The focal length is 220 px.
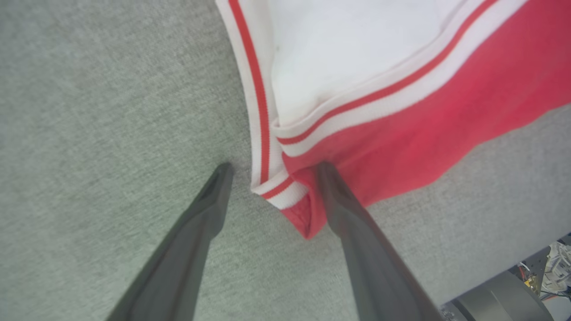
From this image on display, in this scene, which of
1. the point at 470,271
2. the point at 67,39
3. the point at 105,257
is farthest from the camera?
the point at 470,271

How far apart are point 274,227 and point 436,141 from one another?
0.090m

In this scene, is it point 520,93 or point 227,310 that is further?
point 227,310

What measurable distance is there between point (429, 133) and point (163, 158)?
0.403 feet

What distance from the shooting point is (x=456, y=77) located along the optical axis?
9.2cm

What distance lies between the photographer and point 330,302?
0.442 ft

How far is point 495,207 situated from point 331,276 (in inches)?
4.25

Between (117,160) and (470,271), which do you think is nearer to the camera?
(117,160)

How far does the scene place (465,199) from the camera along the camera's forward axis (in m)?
0.122

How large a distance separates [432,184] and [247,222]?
0.326 feet

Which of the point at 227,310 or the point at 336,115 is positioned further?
the point at 227,310

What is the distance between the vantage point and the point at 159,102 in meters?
0.088

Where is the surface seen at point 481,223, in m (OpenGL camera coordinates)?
(0.121, -0.043, -0.129)

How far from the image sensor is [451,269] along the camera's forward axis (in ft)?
0.451

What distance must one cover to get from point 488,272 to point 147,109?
22.6cm

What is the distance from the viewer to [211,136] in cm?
9.4

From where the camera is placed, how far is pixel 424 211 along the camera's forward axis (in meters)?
0.121

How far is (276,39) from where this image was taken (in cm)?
8.3

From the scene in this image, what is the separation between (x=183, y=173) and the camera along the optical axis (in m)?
0.097

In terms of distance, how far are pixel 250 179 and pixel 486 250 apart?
16.1cm

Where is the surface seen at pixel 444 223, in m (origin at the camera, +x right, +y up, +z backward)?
(0.093, -0.041, -0.125)

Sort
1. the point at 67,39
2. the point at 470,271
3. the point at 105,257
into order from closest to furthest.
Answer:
the point at 67,39
the point at 105,257
the point at 470,271

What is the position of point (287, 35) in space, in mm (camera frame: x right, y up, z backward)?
(1, 45, -83)
